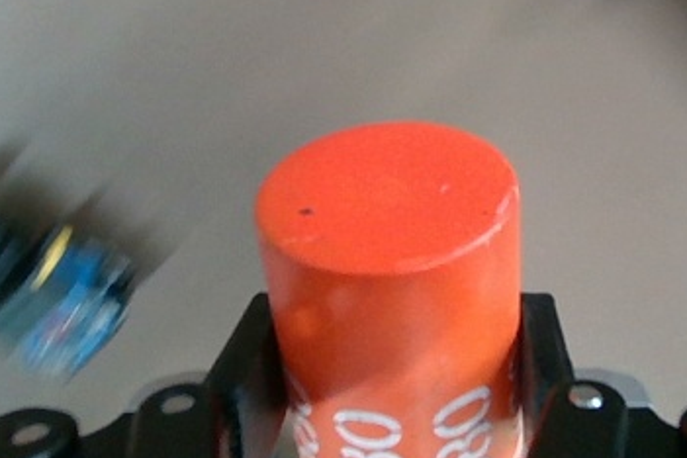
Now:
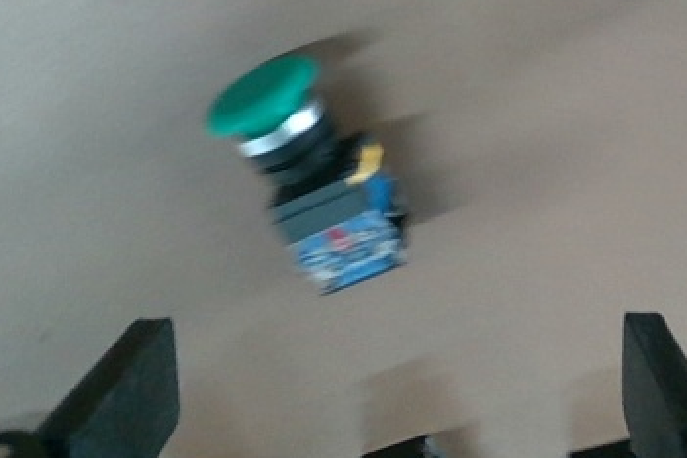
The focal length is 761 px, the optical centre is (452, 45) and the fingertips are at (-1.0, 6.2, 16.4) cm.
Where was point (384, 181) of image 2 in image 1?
[93, 256]
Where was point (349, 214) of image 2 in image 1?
[47, 309]
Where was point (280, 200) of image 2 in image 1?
out of view
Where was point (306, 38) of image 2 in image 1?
out of view
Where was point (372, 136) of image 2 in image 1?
[63, 224]
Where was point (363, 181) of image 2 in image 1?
[49, 274]
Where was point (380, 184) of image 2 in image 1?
[89, 261]
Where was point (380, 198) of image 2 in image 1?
[89, 275]
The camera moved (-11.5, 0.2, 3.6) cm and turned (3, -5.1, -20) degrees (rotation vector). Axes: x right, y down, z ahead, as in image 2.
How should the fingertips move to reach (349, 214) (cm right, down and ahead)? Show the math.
Same point in image 1: (47, 309)
Lens distortion: small
With the camera's turn undone = (47, 309) rotated by (-3, 5.1, 20) degrees = (55, 201)
Shift in x = 55 - 349 = -294 px
Pixels from centre = 55 - 452 = -397 px
Depth = (focal length · move right - pixels from centre · move ahead) / shift = (761 · (-11.5) - (-397) · 3.6) / (-294) = (-8751.5 - (-1429.2)) / (-294) = -7322.3 / (-294) = 24.9 cm
Right of the camera = (x - centre x) · depth / focal length = (349 - 452) · 24.9 / 761 = -3.4 cm
Down from the camera = (y - centre y) · depth / focal length = (214 - 45) · 24.9 / 761 = 5.5 cm
From the fingertips = (right, down, depth) - fingertips = (-3.4, 5.5, 24.9) - (-1.0, 6.2, 16.4) = (-2.4, -0.7, 8.5) cm
Is that point where the fingertips would close? no
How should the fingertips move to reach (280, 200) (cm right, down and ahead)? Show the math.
Same point in image 1: out of view, so can't triangulate
Estimated depth ≈ 25.2 cm
Right of the camera = (x - centre x) · depth / focal length = (280 - 452) · 25.2 / 761 = -5.7 cm
Down from the camera = (y - centre y) · depth / focal length = (200 - 45) · 25.2 / 761 = 5.1 cm
From the fingertips = (right, down, depth) - fingertips = (-5.7, 5.1, 25.2) - (-1.0, 6.2, 16.4) = (-4.7, -1.1, 8.8) cm
Is that point where the fingertips would close? no
